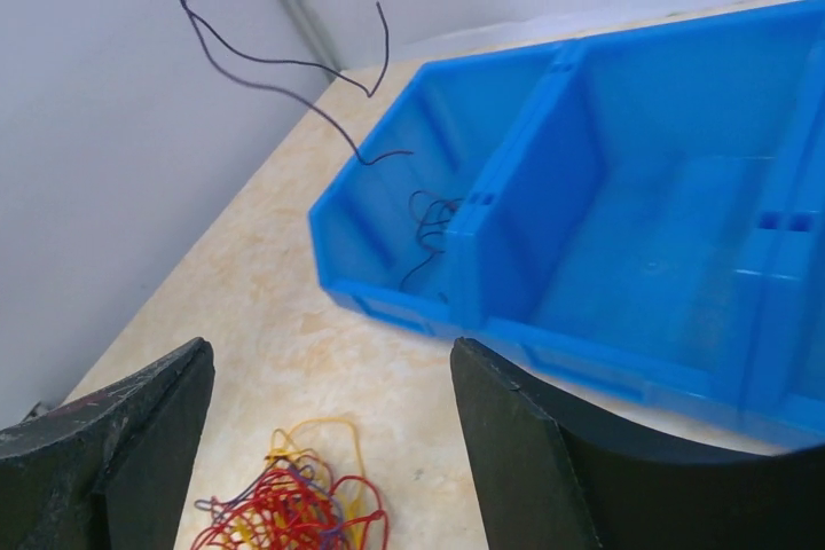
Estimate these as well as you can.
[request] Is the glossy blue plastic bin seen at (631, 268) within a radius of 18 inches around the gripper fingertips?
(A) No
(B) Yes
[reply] B
